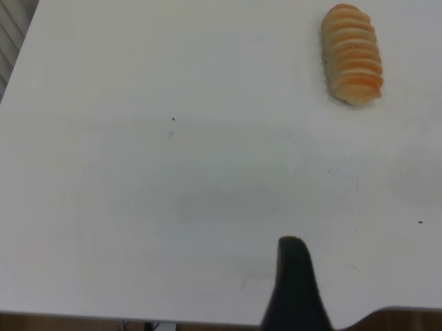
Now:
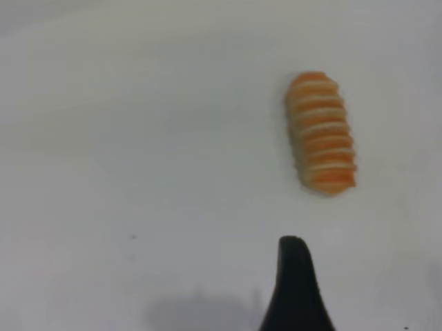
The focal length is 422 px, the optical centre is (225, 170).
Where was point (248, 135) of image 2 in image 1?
[283, 54]
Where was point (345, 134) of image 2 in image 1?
[375, 52]
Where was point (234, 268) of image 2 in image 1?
[260, 156]
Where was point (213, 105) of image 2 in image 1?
[253, 29]
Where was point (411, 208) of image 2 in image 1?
[434, 125]
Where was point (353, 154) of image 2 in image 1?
[381, 70]
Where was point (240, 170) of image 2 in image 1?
[274, 80]
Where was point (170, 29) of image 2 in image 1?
out of view
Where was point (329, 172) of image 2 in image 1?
[358, 76]
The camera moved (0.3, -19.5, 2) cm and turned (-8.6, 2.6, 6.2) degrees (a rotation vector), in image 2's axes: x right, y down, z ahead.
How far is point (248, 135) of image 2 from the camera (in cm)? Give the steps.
Match in image 1: (283, 54)
Lens distortion: small
With the camera's turn undone = (283, 54) rotated by (8.6, -2.6, -6.2) degrees = (249, -22)
Disparity in y = -22 − 135 = -157 px
Pixels from centre = -22 − 170 = -192 px
Depth = (focal length × move down − pixels from centre × move ahead) / disparity = (422 × (-19.5) − (-192) × 2) / (-157) = (-8229 − (-384)) / (-157) = -7845 / (-157) = 50.0 cm
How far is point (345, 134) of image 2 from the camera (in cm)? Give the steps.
Match in image 1: (375, 52)
Lens distortion: small
With the camera's turn undone = (375, 52) rotated by (8.6, -2.6, -6.2) degrees = (344, -33)
Disparity in y = -33 − 134 = -167 px
Pixels from centre = -33 − 170 = -203 px
Depth = (focal length × move down − pixels from centre × move ahead) / disparity = (422 × (-19.5) − (-203) × 2) / (-167) = (-8229 − (-406)) / (-167) = -7823 / (-167) = 46.8 cm
